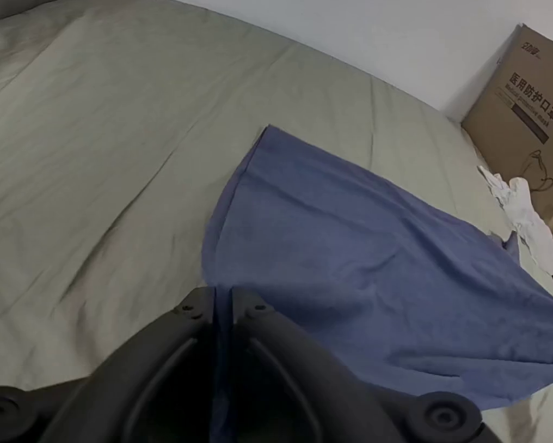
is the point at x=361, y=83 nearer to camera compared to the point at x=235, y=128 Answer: no
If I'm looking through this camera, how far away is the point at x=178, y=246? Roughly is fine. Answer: 0.28 metres
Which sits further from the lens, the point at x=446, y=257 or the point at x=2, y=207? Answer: the point at x=446, y=257
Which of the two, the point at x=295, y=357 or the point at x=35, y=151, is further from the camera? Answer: the point at x=35, y=151
